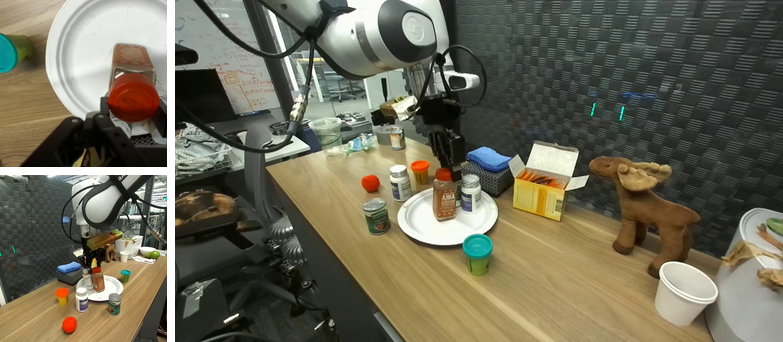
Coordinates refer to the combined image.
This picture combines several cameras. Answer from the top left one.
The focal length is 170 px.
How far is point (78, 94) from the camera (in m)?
0.266
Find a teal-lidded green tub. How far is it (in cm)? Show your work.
Pixel: (0, 52)
Opposite edges: (3, 72), (7, 35)
Span in the image = √((7 − 3)² + (72 − 35)²) = 37 px
Actual span ≈ 4.9 cm
Distance from the camera = focal length × actual span / span in the image = 170 × 4.9 / 37 = 22.5 cm
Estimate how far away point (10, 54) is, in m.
0.217
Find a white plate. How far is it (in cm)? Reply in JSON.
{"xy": [89, 46], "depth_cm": 24.4}
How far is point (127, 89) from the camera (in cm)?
14.0
